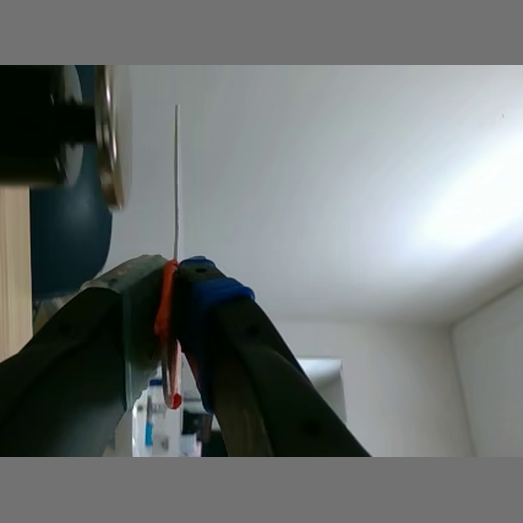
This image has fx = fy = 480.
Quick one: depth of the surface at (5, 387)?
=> Around 0.07 m
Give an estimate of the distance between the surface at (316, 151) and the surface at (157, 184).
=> Around 0.51 m
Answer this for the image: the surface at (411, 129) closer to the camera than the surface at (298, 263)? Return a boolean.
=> True
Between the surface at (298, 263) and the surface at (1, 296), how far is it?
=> Around 1.68 m
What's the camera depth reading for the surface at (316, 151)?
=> Around 1.41 m
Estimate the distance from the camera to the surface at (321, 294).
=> Around 2.36 m
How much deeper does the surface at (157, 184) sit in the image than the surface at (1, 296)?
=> Around 1.09 m
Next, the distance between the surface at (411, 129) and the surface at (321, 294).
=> Around 1.15 m
